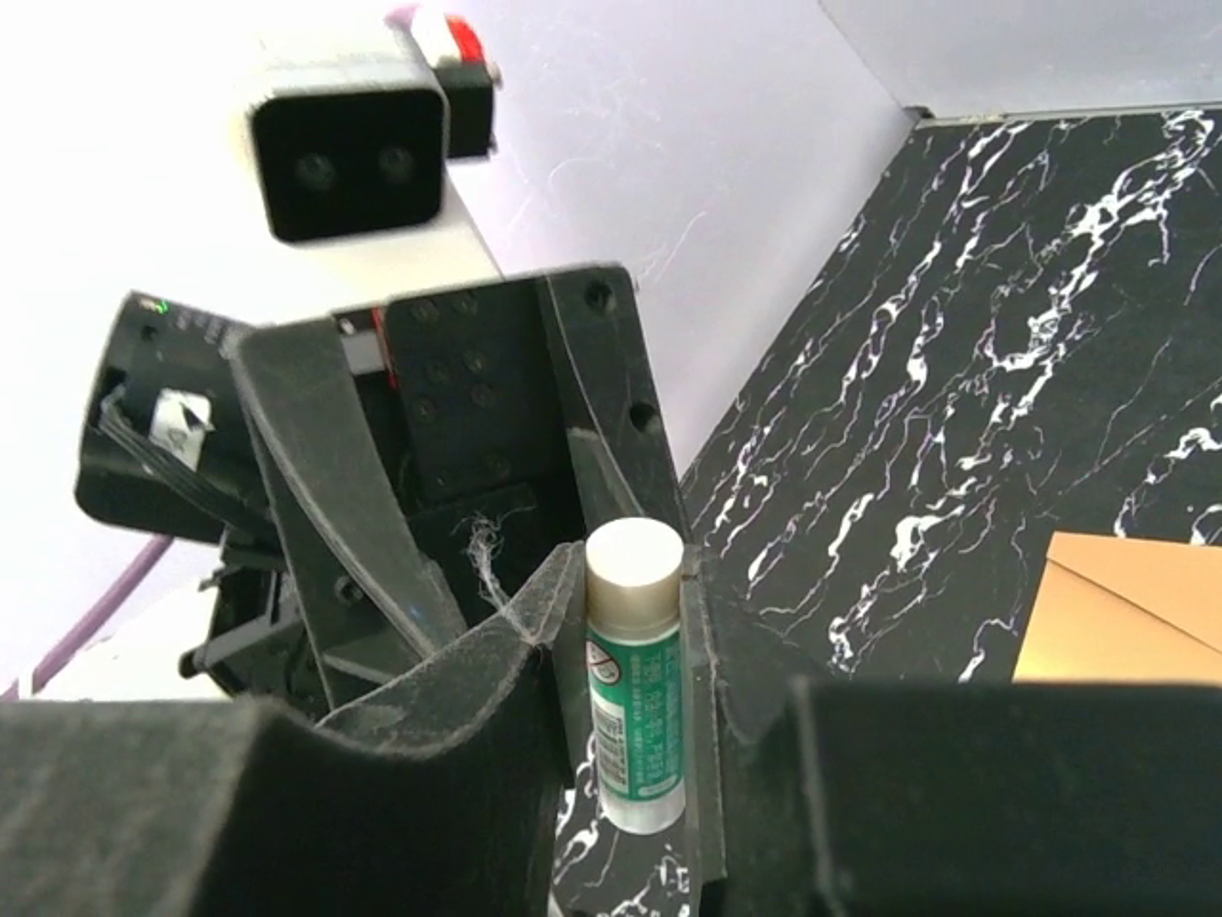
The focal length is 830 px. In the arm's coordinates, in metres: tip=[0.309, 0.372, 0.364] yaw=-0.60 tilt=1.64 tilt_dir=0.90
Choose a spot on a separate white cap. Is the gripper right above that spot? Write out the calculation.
Separate white cap: at (632, 545)
Spot straight below the gripper: (633, 564)
Gap right in the image ~ 0.004 m
Gap up in the image ~ 0.000 m
Image right, in the arm's axes = (cos(yaw), sin(yaw)) = (cos(-0.60), sin(-0.60)) = (0.825, -0.565)
Image up, in the arm's axes = (-sin(yaw), cos(yaw)) = (0.565, 0.825)
Move = gap right * image right + gap up * image up = 0.004 * (0.825, -0.565) + 0.000 * (0.565, 0.825) = (0.003, -0.002) m
Goal = tip + move = (0.309, 0.372) + (0.003, -0.002) = (0.312, 0.370) m
Length of the move = sqrt(0.003**2 + (-0.002)**2) = 0.004 m
Lined up (within 0.02 m)? 0.004 < 0.02, so yes
